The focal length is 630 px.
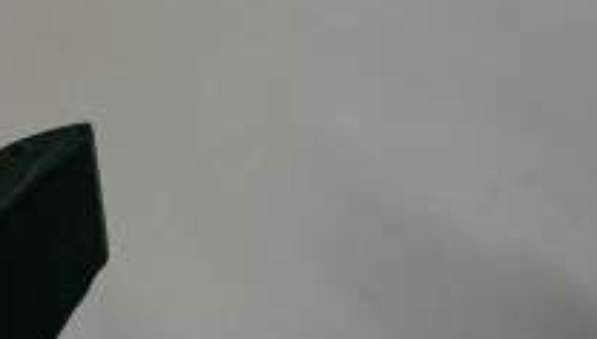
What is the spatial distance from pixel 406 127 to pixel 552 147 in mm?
38

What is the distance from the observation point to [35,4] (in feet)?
0.784

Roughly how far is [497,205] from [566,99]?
37 millimetres

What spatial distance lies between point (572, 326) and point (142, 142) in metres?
0.125

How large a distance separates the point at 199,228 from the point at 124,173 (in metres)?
0.032

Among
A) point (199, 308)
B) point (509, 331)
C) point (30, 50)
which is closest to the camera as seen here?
point (509, 331)

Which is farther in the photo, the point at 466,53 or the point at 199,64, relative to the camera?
the point at 199,64

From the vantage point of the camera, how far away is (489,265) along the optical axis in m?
0.141

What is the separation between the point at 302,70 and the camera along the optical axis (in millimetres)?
186

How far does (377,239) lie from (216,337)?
0.043 meters

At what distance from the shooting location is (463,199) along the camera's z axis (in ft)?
0.495

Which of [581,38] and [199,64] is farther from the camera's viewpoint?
[199,64]

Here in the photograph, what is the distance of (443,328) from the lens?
136 mm

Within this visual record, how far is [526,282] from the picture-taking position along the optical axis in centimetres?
13.6

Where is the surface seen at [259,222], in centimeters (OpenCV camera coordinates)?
(-0.9, 1.3, 16.2)

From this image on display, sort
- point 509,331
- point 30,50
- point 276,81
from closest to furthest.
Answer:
point 509,331, point 276,81, point 30,50

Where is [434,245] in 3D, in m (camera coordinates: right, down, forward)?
(0.032, 0.018, 0.147)

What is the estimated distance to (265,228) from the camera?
0.529ft

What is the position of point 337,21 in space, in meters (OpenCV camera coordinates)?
(0.012, -0.047, 0.194)

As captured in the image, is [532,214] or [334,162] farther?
[334,162]

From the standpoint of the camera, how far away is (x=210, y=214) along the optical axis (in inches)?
6.60

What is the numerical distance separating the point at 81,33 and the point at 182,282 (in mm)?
110

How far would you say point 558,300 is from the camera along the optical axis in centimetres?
13.3
